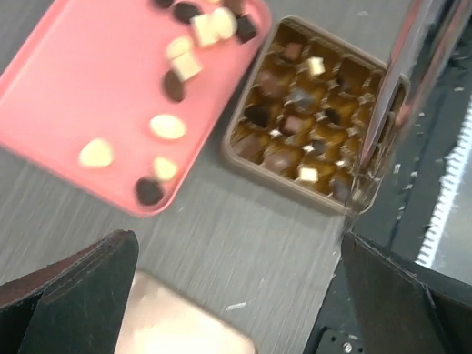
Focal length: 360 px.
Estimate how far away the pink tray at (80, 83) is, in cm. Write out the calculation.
Physical size ≈ 22.0 cm
Edges: (41, 20), (216, 120)
Size in pixels = √((216 - 41)² + (120 - 20)²) = 202 px
Distance from the camera = focal length · physical size / size in pixels = 360 · 22.0 / 202 = 39.2 cm
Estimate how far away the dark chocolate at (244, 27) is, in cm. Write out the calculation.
Physical size ≈ 3.0 cm
Edges: (239, 17), (250, 39)
Size in pixels = √((250 - 239)² + (39 - 17)²) = 25 px
Distance from the camera = focal length · physical size / size in pixels = 360 · 3.0 / 25 = 43.2 cm
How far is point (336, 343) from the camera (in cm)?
44.1
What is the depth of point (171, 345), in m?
0.400
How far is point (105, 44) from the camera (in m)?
0.410
